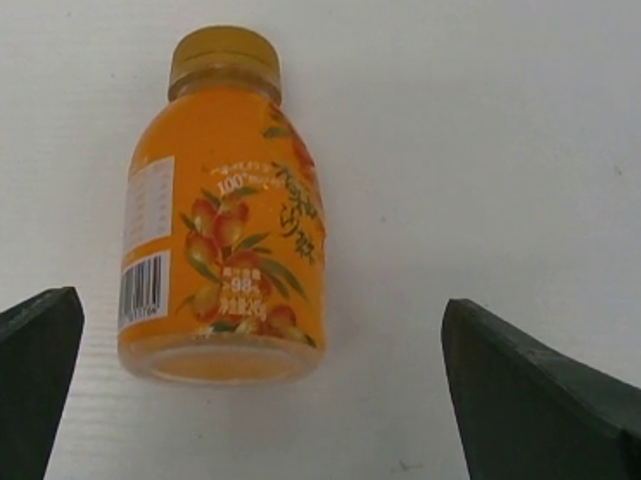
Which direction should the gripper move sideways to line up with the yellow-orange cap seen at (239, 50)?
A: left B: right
A
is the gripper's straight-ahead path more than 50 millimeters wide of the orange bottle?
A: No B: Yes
A
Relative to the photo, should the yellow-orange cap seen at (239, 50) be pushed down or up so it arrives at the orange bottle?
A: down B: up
A
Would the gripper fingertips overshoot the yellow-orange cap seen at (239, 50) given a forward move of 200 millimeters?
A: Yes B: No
A
